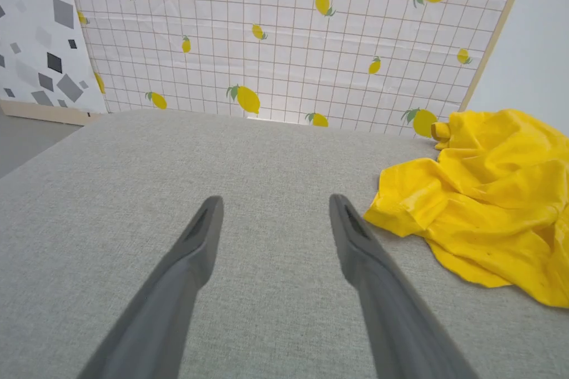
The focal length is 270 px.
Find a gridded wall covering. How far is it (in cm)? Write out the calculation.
Pixel: (357, 62)
Edge pixels: (93, 65), (479, 65)
Apparent size = 479 − 93 = 386 px
Real size ≈ 123.0 cm
Distance = focal length × real size ÷ apparent size = 270 × 123.0 ÷ 386 = 86.0 cm
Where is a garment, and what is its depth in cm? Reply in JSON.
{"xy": [513, 210], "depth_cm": 25.0}
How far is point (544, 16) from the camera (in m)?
0.79
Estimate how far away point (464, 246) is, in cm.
21.7
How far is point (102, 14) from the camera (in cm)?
83.7
